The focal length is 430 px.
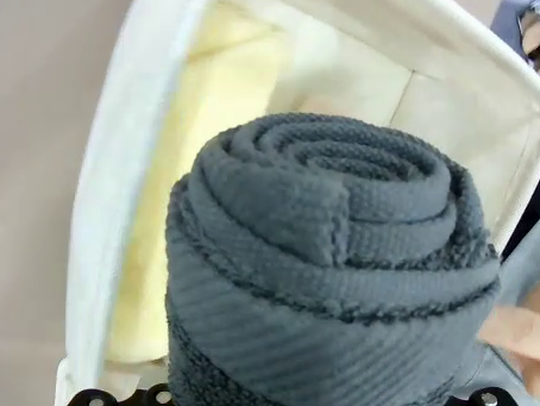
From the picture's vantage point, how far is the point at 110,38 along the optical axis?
0.234 metres

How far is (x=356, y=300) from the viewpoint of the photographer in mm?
67

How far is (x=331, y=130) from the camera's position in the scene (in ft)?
0.314

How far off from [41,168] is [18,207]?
32mm

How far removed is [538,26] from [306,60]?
1.691 metres

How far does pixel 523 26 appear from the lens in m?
1.404

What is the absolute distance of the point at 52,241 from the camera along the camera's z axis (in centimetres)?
27.0

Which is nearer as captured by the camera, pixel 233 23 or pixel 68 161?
pixel 233 23

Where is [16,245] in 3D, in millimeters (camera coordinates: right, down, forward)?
(-174, 26, 259)

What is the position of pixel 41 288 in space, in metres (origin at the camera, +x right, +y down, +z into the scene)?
(-0.166, 0.059, 0.279)

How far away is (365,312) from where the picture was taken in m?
0.068

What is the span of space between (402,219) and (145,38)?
0.458 ft

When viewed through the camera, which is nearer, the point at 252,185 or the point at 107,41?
the point at 252,185

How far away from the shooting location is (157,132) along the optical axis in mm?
135

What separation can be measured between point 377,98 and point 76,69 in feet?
0.697

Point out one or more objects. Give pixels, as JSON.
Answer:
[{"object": "basket", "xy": [140, 94]}]

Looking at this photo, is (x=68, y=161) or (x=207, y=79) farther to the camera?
(x=68, y=161)

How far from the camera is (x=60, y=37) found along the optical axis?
22.1cm
